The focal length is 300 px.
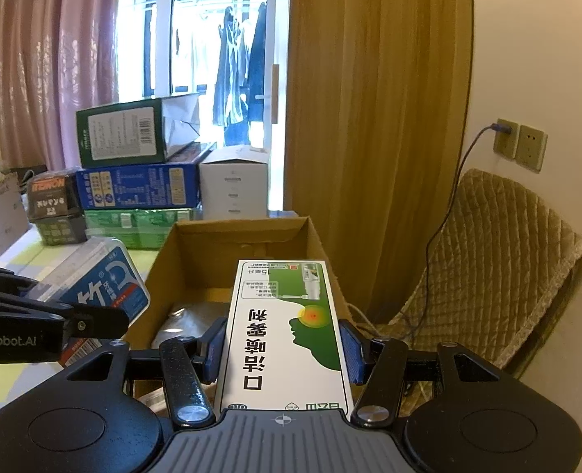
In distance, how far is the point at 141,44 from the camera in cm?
139.3

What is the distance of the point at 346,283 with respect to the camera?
3.061 feet

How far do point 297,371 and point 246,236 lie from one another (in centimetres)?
37.0

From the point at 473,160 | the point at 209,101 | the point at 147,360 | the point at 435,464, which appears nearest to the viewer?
the point at 435,464

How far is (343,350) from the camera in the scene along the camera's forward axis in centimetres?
11.5

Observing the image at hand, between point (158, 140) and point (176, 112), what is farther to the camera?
point (176, 112)

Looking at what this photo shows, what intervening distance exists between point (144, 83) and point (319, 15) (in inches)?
54.58

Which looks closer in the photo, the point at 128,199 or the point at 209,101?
the point at 128,199

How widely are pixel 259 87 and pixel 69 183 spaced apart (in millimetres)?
1768

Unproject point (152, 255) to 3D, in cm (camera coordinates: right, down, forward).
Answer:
(-28.8, 3.7, 59.3)

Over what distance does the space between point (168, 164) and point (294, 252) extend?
287 mm

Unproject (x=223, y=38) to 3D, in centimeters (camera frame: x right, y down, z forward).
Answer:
(-45.5, -138.9, 178.5)

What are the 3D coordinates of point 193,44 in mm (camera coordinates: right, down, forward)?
(-647, -1315, 1724)

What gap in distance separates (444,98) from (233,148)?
563 mm

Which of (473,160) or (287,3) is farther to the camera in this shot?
(473,160)

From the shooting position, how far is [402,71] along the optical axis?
652 mm

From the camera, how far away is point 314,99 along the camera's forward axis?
67.7 centimetres

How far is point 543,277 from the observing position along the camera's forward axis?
1.323 ft

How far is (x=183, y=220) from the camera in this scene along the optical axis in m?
0.58

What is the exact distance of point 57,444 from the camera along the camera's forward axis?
0.03 meters

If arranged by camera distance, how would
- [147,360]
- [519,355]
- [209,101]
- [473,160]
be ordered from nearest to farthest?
[147,360]
[519,355]
[473,160]
[209,101]

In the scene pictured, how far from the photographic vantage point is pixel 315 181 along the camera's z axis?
77.4 centimetres

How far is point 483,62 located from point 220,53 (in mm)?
1761
